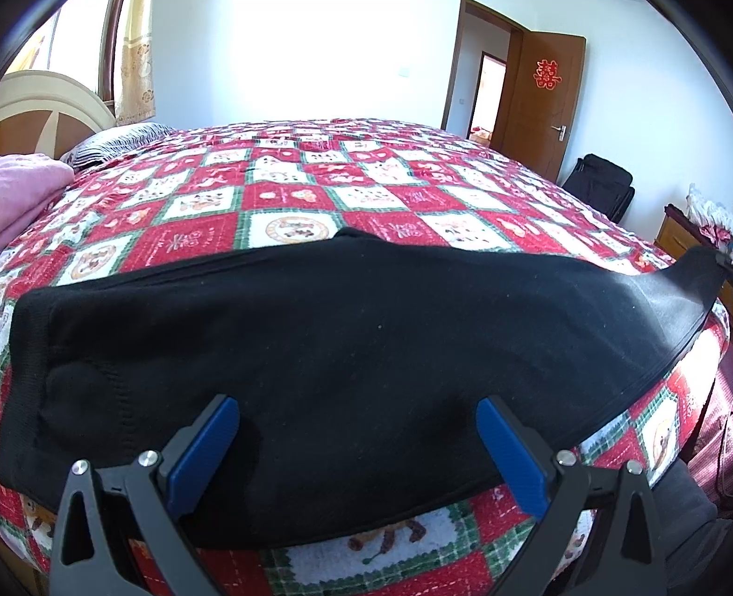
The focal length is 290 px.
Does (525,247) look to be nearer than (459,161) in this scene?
Yes

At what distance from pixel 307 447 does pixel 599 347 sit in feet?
0.687

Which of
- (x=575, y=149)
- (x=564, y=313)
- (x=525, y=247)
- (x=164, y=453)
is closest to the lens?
(x=164, y=453)

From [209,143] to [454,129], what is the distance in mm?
4305

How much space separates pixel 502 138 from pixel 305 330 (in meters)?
3.271

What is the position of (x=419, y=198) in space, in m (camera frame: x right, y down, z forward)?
(0.069, -0.129, 0.349)

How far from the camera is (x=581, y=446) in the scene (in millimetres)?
121

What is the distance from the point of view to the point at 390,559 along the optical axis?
81 mm

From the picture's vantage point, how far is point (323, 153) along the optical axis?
0.521 m

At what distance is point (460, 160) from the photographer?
60.3cm

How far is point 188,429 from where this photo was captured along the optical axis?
0.071 m

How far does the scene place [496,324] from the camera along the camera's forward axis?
0.158m

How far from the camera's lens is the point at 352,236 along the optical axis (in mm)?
185

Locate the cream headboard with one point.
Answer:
(43, 108)

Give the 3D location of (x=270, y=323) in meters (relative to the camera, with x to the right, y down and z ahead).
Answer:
(-0.046, 0.012, 0.131)

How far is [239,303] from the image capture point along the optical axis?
13.5cm

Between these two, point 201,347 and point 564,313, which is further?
point 564,313

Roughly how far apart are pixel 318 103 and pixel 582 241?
7.388 feet
